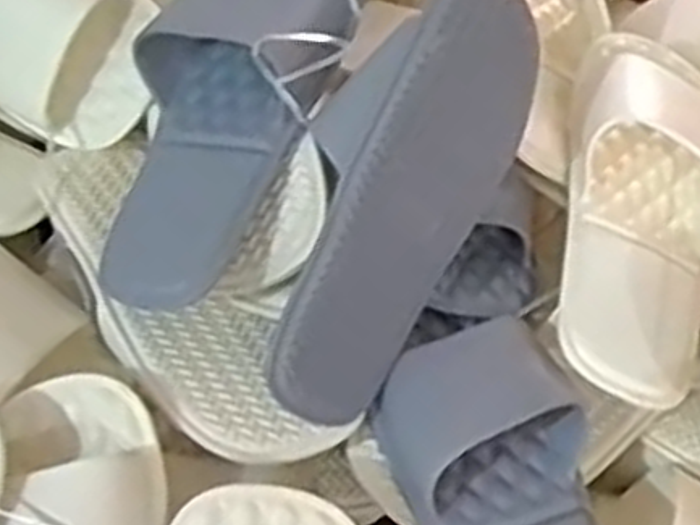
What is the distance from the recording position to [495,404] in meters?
0.58

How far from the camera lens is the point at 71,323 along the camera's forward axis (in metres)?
0.64

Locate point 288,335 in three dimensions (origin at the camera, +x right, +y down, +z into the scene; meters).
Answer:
(-0.029, 0.035, 0.570)

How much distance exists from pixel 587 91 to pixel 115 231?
282 millimetres

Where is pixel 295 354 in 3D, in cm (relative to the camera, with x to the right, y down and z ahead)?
(-2.6, 4.4, 57.4)

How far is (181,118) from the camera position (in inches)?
25.38

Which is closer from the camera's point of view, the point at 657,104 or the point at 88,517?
the point at 88,517

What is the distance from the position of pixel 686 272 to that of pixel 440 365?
15.4cm

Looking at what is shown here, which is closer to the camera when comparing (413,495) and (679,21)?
(413,495)

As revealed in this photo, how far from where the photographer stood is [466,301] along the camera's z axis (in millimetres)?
657

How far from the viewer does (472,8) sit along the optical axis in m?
0.59

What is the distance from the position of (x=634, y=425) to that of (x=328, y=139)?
0.762ft

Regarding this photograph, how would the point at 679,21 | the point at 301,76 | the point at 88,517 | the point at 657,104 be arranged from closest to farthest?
the point at 88,517 < the point at 301,76 < the point at 657,104 < the point at 679,21

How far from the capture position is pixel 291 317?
56.9 cm

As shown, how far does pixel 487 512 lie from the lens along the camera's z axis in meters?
0.60

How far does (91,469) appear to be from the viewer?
21.83 inches

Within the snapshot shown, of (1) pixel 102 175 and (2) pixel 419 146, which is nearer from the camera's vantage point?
(2) pixel 419 146

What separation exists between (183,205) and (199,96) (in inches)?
2.66

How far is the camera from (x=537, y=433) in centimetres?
62.4

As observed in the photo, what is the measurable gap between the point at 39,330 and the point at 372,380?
0.17 meters

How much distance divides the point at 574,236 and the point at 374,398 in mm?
143

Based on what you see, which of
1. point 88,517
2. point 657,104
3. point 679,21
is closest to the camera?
point 88,517

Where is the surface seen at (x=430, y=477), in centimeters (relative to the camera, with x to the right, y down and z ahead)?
(3.9, 10.4, 58.0)
